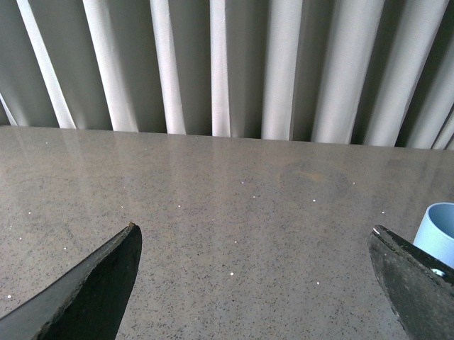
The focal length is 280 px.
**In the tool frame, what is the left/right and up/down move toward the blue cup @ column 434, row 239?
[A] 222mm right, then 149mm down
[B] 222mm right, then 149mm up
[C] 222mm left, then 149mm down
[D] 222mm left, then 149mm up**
A

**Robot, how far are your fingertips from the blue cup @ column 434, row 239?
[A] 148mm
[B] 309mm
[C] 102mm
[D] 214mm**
B

